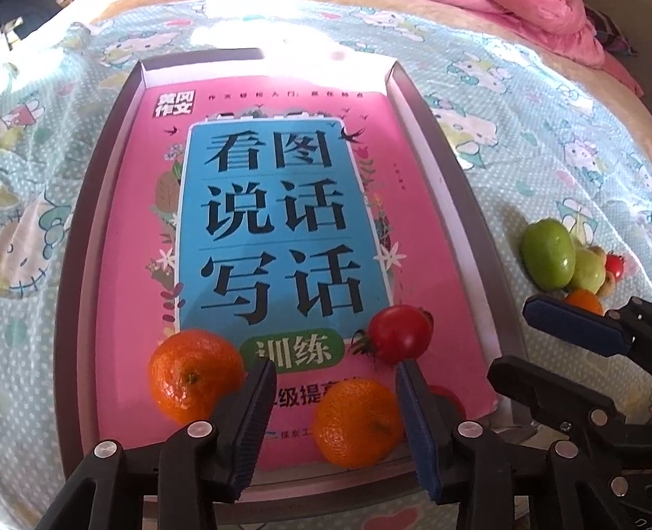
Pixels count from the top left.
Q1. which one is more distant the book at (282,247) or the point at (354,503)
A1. the book at (282,247)

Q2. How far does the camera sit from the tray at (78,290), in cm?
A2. around 13.1 cm

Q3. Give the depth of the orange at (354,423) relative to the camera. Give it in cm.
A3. around 11.1 cm

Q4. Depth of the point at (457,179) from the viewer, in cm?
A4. around 19.3 cm

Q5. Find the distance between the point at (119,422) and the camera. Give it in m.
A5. around 0.121 m

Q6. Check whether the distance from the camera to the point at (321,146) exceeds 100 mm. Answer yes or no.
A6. yes

